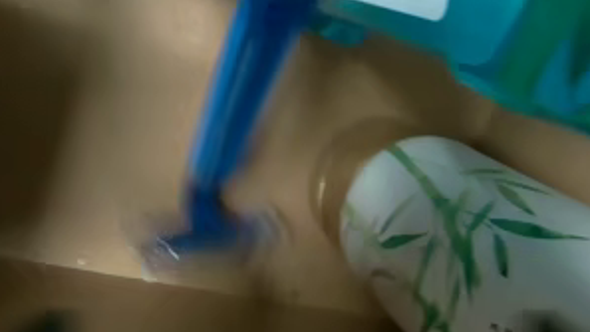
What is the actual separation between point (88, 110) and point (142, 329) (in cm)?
6.2

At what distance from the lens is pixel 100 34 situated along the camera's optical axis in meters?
0.174

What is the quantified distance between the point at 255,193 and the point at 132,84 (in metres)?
0.051

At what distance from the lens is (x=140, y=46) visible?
17.8 centimetres

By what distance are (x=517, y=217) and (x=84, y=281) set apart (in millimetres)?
123

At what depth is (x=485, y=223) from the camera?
5.44 inches

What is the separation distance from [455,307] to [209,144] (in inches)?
3.54

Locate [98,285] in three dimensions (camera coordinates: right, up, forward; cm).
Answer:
(-5.7, -3.5, 19.2)

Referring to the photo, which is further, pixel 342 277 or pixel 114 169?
pixel 342 277

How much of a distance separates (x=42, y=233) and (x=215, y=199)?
0.165ft

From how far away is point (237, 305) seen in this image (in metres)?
0.208

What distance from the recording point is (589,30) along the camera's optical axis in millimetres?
75

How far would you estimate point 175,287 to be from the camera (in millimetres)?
206

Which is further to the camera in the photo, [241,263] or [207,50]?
[241,263]

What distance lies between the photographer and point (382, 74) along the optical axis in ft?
0.674

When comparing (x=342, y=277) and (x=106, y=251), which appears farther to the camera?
(x=342, y=277)

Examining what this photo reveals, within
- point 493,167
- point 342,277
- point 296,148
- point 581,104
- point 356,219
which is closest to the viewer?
point 581,104

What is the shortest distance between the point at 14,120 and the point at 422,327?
0.386 feet

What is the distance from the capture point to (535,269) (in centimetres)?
12.2

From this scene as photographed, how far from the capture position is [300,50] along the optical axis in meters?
0.194

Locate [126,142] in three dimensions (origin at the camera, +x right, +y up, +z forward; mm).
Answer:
(-48, 7, 186)

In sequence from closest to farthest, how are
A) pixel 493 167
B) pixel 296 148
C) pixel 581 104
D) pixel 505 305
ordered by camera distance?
pixel 581 104 → pixel 505 305 → pixel 493 167 → pixel 296 148

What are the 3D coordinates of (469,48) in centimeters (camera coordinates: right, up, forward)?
(2.6, 1.7, 9.4)
